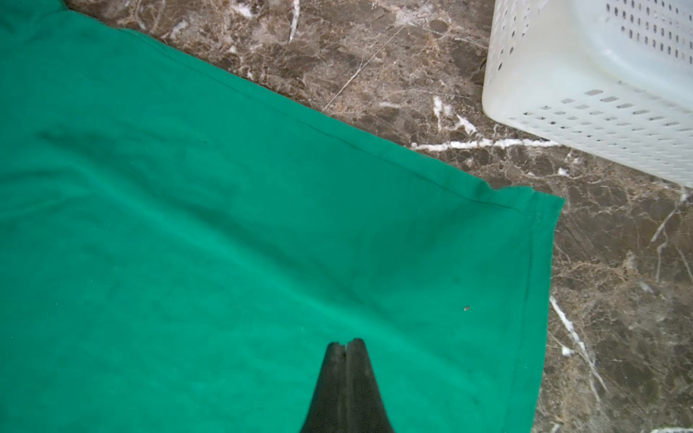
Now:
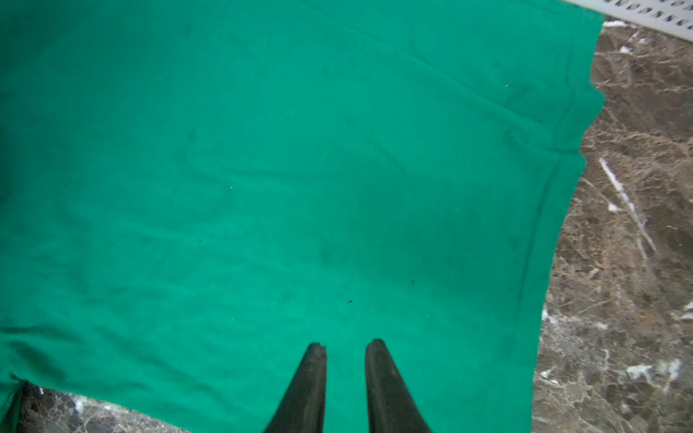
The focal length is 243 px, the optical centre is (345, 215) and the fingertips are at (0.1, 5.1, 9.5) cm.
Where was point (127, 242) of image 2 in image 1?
out of view
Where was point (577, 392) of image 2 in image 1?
out of view
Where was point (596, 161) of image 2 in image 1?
[548, 301]
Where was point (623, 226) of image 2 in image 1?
[576, 369]
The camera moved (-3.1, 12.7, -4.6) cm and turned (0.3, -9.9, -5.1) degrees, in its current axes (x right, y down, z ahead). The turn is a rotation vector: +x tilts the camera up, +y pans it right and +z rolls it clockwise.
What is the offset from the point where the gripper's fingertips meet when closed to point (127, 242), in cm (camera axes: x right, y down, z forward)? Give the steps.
In image 1: out of view, so can't triangulate
Depth by eye ≈ 20.0 cm
Right of the camera = (x − centre x) × depth ÷ focal length = (127 − 345) × 20.0 ÷ 243 = -17.9 cm
Down from the camera = (y − centre y) × depth ÷ focal length = (242 − 215) × 20.0 ÷ 243 = 2.2 cm
From the fingertips = (right, down, depth) − fingertips = (-17.9, 2.2, 20.0) − (0.1, 5.1, 9.5) = (-18.0, -2.9, 10.5) cm
Would closing now pinch that exact spot? no
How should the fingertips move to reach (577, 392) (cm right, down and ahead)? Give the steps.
In image 1: out of view, so can't triangulate
Depth by eye ≈ 19.4 cm
Right of the camera ≈ 18.6 cm
Down from the camera ≈ 13.2 cm
From the fingertips = (right, down, depth) − fingertips = (18.6, 13.2, 19.4) − (0.1, 5.1, 9.5) = (18.5, 8.1, 9.9) cm
Would closing now pinch that exact spot? no
